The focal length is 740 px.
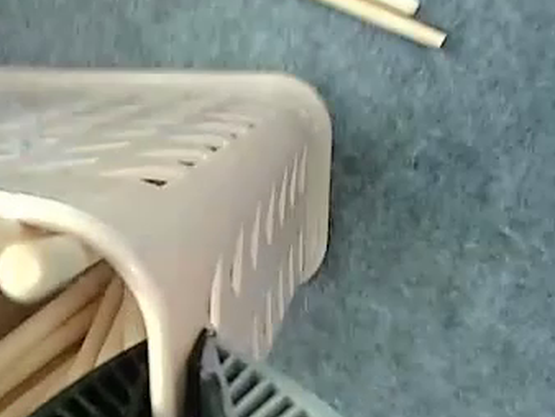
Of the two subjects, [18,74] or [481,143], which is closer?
[481,143]

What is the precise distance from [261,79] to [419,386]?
0.120 m

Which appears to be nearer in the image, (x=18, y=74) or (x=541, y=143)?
(x=541, y=143)

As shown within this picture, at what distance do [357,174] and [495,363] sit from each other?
0.078m

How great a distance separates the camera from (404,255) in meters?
0.257

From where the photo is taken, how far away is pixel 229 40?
0.851 feet

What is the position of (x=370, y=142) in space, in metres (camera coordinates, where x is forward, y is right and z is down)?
(0.253, 0.031, -0.022)

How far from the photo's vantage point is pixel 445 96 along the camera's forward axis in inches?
9.65

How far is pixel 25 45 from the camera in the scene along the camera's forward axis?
0.279 m

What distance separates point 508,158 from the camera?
244mm

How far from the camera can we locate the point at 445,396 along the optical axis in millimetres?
262

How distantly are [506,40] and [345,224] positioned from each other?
76 mm

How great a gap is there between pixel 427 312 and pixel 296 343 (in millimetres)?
48

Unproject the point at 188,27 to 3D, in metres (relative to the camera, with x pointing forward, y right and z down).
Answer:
(0.262, -0.031, -0.064)

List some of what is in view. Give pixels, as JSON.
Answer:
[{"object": "basket wall", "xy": [189, 163]}]

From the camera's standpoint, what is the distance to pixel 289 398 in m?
0.109

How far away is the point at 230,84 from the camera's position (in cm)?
25.3

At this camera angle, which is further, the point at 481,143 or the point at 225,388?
the point at 481,143
